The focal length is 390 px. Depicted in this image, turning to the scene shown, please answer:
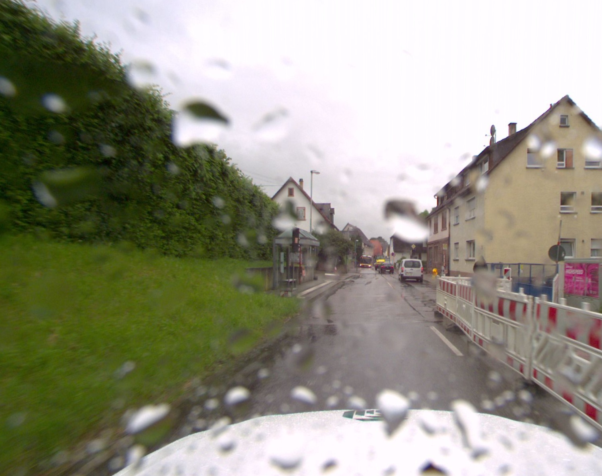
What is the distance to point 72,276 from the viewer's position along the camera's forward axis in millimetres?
6768

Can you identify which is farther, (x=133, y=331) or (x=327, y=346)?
(x=327, y=346)

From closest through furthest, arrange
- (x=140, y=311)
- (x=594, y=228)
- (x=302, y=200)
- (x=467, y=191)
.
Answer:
(x=140, y=311) → (x=594, y=228) → (x=467, y=191) → (x=302, y=200)

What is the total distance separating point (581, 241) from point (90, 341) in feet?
84.3

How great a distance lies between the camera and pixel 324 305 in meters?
13.7

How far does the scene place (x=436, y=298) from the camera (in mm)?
10382

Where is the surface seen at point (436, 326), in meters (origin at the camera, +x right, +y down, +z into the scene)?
(3.20, 2.03, 8.57)

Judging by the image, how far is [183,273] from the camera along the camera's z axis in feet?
32.5

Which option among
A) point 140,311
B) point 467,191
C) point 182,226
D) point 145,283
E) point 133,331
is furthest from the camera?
point 467,191

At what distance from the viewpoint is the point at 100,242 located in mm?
10115

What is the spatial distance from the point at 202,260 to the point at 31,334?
30.7ft

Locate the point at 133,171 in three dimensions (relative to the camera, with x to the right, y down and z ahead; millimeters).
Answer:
(-4113, -1618, 10952)

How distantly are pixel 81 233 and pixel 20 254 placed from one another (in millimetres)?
3288

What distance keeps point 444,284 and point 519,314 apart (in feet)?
17.2

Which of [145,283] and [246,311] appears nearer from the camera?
[145,283]

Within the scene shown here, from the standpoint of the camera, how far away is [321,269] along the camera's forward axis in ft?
156

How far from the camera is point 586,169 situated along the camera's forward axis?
21.6 m

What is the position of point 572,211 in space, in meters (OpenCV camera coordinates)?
(16.88, -1.72, 21.77)

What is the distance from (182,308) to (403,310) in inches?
263

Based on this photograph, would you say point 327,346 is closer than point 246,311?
Yes

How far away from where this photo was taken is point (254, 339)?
792 centimetres

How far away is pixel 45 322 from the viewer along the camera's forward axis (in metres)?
5.09

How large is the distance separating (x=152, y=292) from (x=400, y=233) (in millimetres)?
69037
